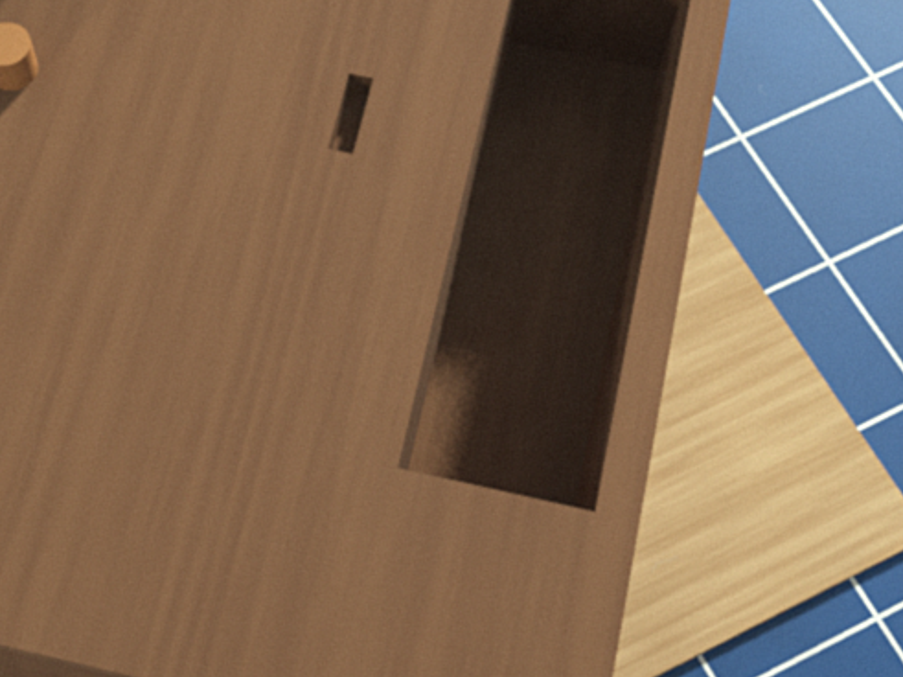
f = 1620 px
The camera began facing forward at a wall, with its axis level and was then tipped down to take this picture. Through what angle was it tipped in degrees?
64 degrees

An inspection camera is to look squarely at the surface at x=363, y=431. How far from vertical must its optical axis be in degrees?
0 degrees

